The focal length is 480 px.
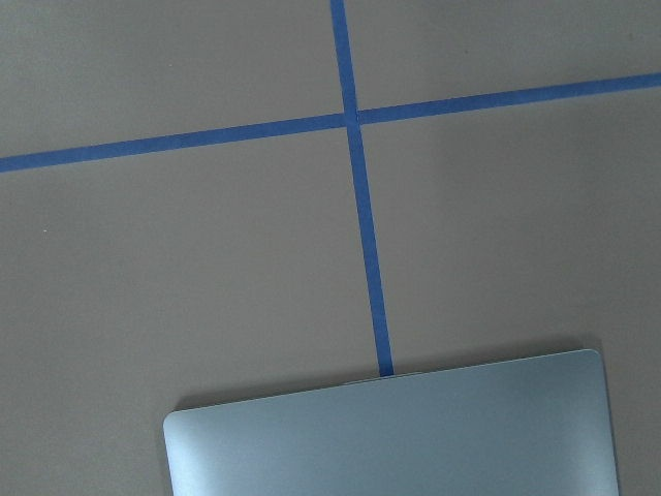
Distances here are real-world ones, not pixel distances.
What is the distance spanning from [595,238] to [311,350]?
0.21 m

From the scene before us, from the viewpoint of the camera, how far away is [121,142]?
328mm

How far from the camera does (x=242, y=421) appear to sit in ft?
1.07

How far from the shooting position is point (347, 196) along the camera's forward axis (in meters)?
0.33

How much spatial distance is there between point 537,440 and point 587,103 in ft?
0.78

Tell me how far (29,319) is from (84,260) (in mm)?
55

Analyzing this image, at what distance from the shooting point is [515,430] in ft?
1.08

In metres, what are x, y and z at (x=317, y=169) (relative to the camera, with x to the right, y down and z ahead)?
(-0.009, -0.056, 0.332)

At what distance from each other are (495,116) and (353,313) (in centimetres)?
16.9

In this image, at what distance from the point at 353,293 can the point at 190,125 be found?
16.1 cm

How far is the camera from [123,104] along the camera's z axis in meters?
0.33

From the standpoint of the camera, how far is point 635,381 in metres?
0.34

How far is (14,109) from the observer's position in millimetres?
326

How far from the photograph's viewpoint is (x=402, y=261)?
335mm

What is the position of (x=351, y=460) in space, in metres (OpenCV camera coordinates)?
(0.014, 0.143, 0.327)

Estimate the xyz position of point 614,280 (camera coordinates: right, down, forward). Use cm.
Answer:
(20.0, 2.1, 33.8)

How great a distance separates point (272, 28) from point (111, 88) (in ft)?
0.39

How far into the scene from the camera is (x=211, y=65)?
1.081 ft
